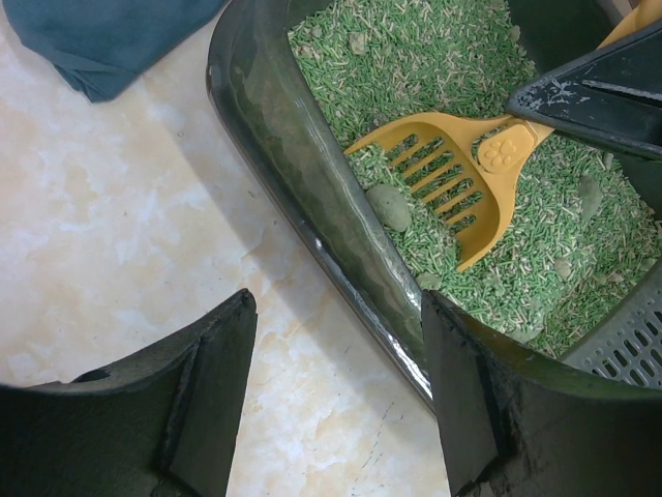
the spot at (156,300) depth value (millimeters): 259
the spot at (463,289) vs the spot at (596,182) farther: spot at (596,182)
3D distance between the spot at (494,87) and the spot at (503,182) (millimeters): 112
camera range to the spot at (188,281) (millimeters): 263
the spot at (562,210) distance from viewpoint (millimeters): 274
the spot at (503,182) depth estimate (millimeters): 228
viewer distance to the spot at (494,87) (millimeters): 300
